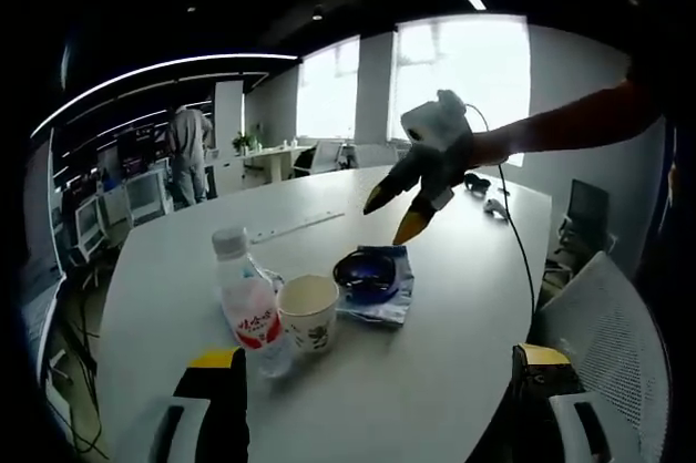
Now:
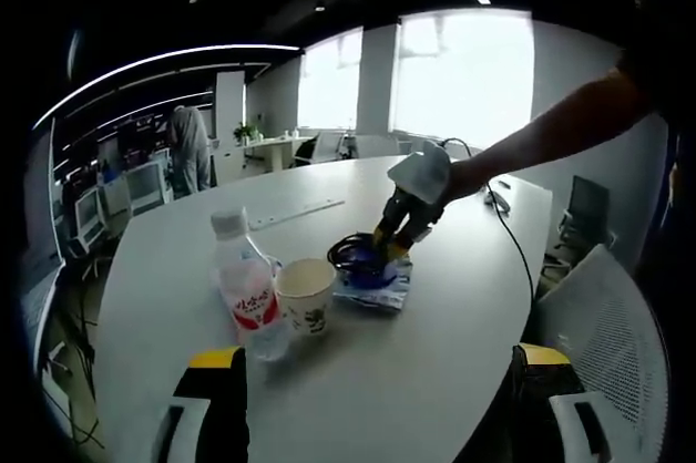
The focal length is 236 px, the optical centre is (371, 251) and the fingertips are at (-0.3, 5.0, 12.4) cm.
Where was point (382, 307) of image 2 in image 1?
[385, 322]
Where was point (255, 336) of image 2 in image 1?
[258, 354]
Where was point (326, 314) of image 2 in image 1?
[329, 330]
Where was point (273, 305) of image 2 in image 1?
[275, 323]
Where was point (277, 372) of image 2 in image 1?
[281, 387]
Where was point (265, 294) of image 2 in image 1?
[268, 313]
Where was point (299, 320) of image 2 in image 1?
[302, 337]
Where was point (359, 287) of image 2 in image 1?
[362, 302]
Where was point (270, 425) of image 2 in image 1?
[275, 439]
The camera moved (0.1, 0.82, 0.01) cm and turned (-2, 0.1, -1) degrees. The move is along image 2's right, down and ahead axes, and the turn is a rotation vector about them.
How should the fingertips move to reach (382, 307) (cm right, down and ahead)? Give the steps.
Match in image 1: (385, 322)
Lens distortion: small
With the camera's turn undone = (385, 322) rotated by (2, -0.1, 1) degrees = (383, 313)
Shift in y = 313 − 307 = 6 px, too small to triangulate
Depth ≈ 32.2 cm
Right of the camera ≈ 1.5 cm
Down from the camera ≈ 7.8 cm
Offset = (right, down, depth) − fingertips = (1.5, 7.8, 32.2) − (-0.3, 5.0, 12.4) = (1.8, 2.8, 19.8) cm
Would closing now pinch that exact spot? no
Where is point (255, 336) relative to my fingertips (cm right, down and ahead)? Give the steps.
Match in image 1: (258, 354)
Lens distortion: too large to triangulate
Depth ≈ 20.4 cm
Right of the camera ≈ -11.7 cm
Down from the camera ≈ 8.5 cm
Offset = (right, down, depth) − fingertips = (-11.7, 8.5, 20.4) − (-0.3, 5.0, 12.4) = (-11.4, 3.5, 8.0) cm
Would closing now pinch that exact spot? no
